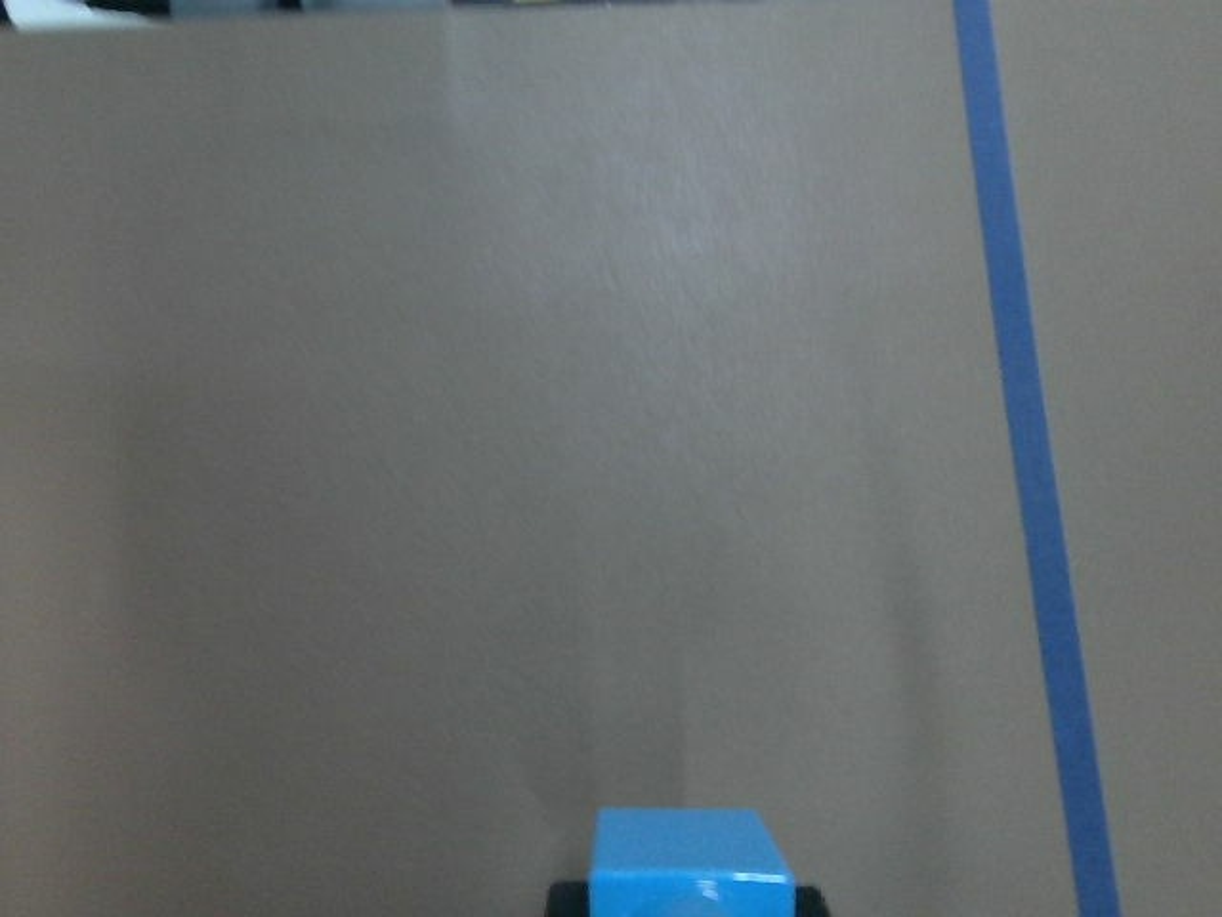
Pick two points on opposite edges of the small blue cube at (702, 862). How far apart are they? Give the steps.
True size ≈ 3.1 cm
Endpoints: (594, 862), (783, 862)
Size in the image = 783 − 594 = 189 px
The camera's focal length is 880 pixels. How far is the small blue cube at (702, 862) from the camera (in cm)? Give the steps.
Distance from the camera = focal length × true size ÷ size in the image = 880 × 3.1 ÷ 189 = 14.4 cm
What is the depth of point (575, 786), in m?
0.20
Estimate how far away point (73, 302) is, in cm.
21.0
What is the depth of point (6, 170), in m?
0.21
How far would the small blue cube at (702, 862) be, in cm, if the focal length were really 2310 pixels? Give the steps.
Distance from the camera = focal length × true size ÷ size in the image = 2310 × 3.1 ÷ 189 = 37.9 cm
